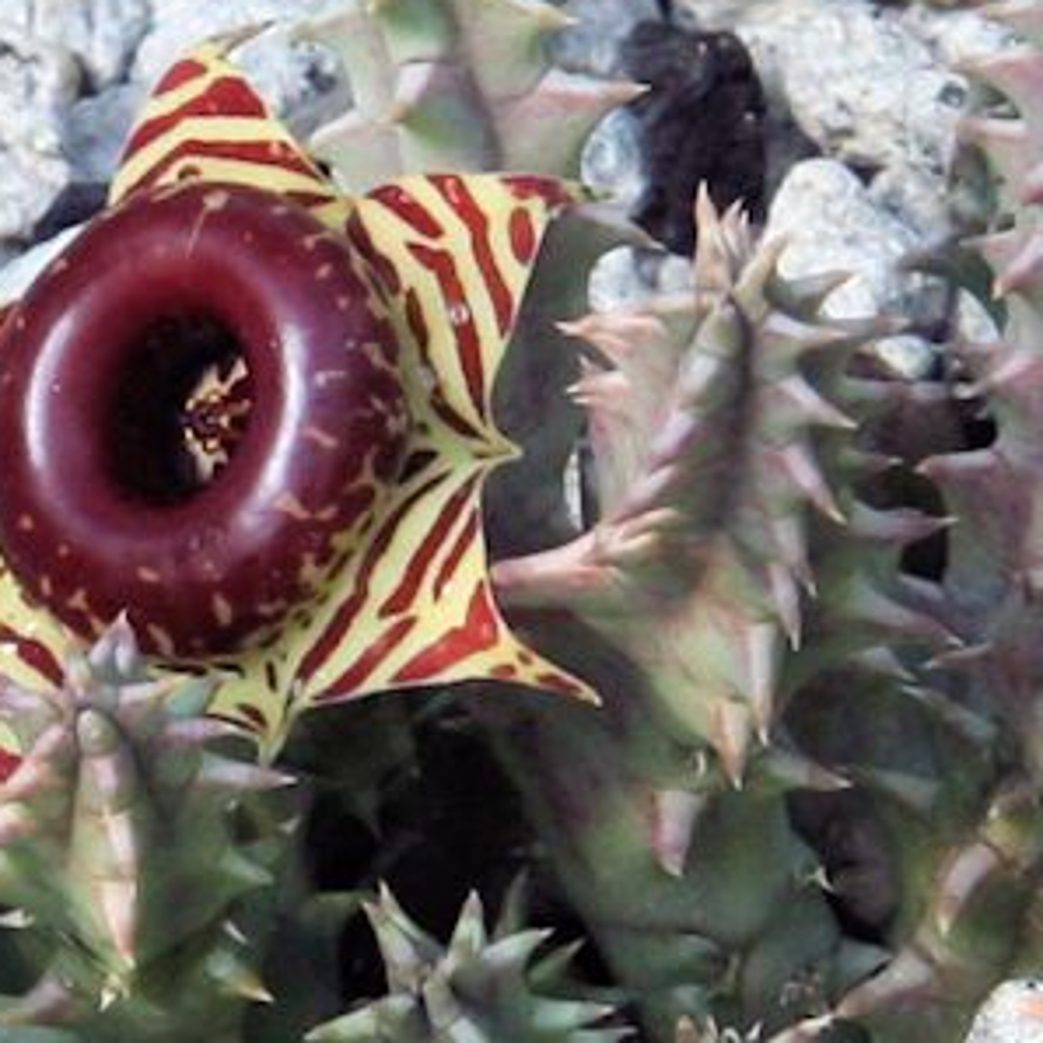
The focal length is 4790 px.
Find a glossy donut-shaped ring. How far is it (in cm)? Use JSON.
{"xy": [190, 418], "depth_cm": 26.9}
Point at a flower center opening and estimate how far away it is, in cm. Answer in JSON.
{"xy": [176, 407], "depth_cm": 27.1}
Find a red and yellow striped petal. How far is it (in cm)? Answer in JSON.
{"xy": [456, 281], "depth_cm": 26.3}
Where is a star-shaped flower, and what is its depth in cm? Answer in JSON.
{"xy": [229, 425], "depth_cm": 26.6}
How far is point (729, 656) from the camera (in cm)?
25.1
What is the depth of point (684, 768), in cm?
26.2
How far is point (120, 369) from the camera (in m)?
0.265
